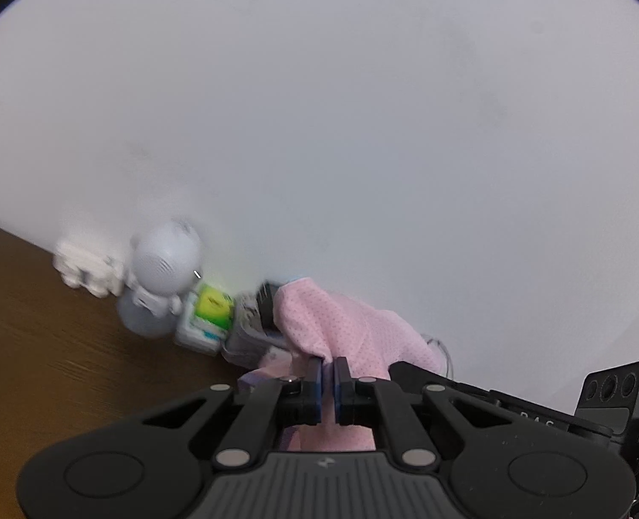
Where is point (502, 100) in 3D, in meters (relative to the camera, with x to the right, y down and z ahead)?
(0.222, -0.203, 0.308)

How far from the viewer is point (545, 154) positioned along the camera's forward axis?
35.2 centimetres

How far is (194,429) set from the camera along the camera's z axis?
0.065 metres

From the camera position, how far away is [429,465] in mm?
51

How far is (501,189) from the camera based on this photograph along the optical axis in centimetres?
37.7

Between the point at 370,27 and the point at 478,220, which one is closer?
the point at 370,27

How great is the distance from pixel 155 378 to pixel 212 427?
28.5 cm

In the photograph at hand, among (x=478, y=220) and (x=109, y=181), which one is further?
(x=478, y=220)

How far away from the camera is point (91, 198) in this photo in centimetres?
30.6

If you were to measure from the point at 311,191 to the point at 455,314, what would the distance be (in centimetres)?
33.0

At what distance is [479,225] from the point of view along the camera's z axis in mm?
406

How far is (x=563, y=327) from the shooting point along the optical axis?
0.605 meters

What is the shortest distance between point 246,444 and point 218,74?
31.9 centimetres

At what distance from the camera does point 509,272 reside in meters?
0.464

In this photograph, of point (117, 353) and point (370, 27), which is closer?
point (370, 27)

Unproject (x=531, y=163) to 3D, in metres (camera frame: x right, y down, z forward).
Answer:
(0.295, -0.144, 0.358)

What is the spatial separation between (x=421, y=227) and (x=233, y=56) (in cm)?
30.4

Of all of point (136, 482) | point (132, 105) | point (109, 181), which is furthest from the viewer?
point (109, 181)

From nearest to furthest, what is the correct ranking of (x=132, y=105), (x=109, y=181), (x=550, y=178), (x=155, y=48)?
(x=155, y=48)
(x=132, y=105)
(x=109, y=181)
(x=550, y=178)

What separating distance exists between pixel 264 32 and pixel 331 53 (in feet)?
0.231

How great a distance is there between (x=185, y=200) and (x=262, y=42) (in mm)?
191

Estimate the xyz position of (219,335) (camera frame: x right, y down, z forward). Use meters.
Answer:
(-0.123, 0.091, 0.365)

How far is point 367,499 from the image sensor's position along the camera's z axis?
0.139ft
